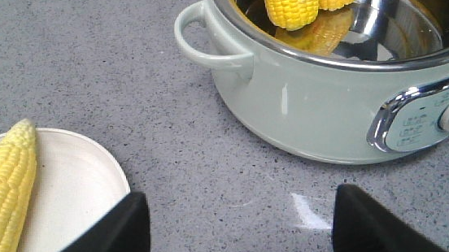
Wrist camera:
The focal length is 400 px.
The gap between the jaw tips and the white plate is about 10.5 inches.
